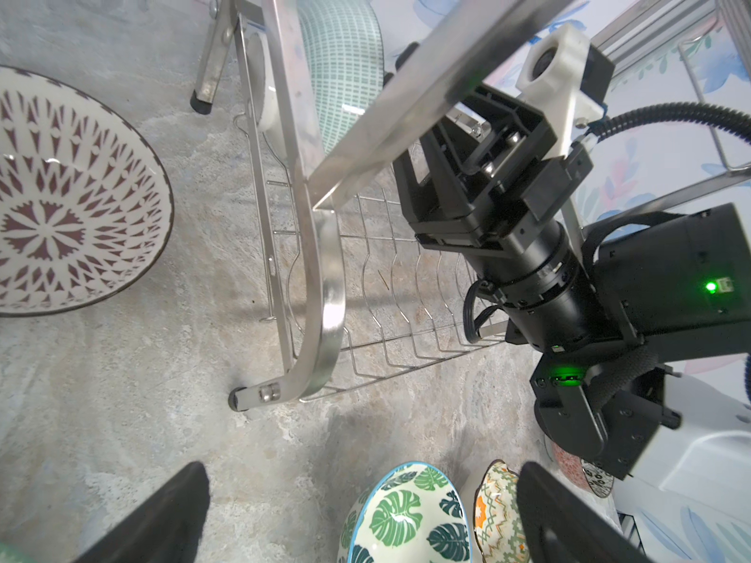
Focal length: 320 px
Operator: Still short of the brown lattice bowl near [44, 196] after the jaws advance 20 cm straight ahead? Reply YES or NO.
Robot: NO
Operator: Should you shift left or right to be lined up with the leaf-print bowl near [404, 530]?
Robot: right
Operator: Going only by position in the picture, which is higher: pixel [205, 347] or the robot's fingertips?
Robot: pixel [205, 347]
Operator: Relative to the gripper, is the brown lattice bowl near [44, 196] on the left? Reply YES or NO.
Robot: YES
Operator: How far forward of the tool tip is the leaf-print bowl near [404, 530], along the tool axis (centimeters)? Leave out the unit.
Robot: 10.2
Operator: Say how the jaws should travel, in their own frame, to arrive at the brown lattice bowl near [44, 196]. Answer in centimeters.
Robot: 18.2 to the left, 5.3 up and 12.8 forward
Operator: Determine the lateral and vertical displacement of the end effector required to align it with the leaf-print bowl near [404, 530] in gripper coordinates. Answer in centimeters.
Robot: 3.5 to the right and 20.9 down
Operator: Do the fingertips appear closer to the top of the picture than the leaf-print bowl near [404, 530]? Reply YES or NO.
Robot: YES
